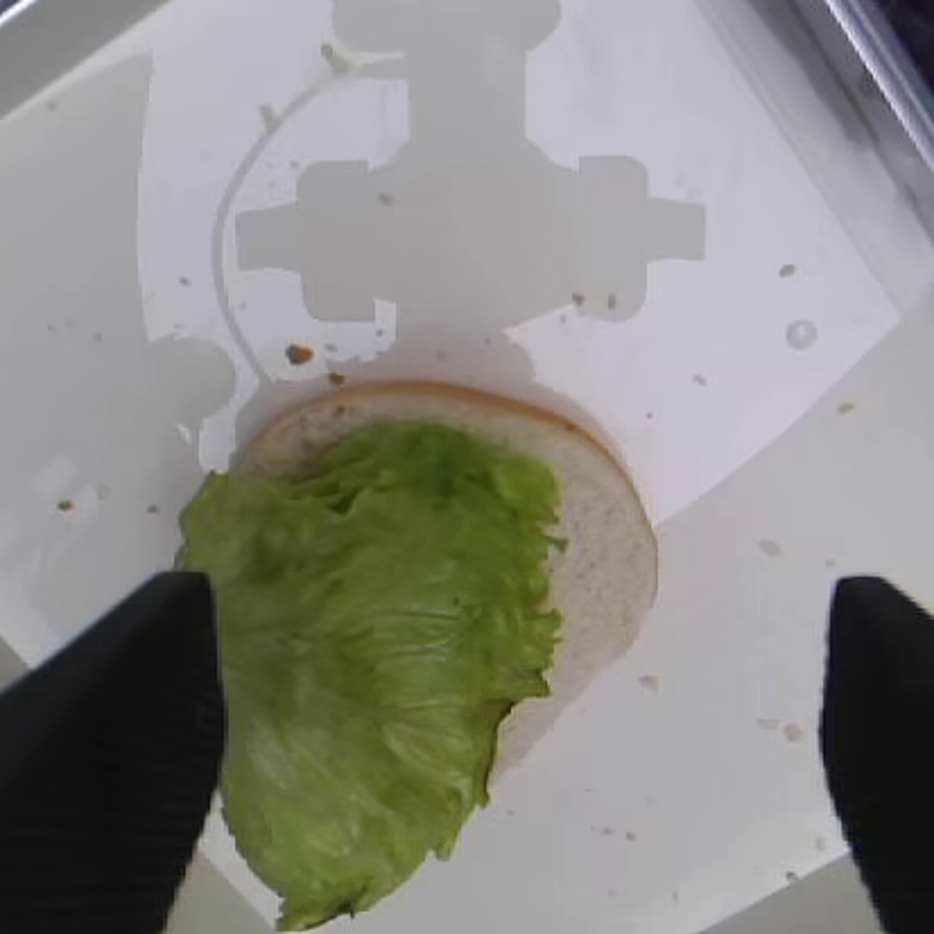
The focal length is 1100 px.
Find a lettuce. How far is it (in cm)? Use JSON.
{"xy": [385, 618], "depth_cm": 19.2}
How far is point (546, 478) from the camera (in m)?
0.194
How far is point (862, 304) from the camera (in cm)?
21.9
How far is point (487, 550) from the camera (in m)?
0.194
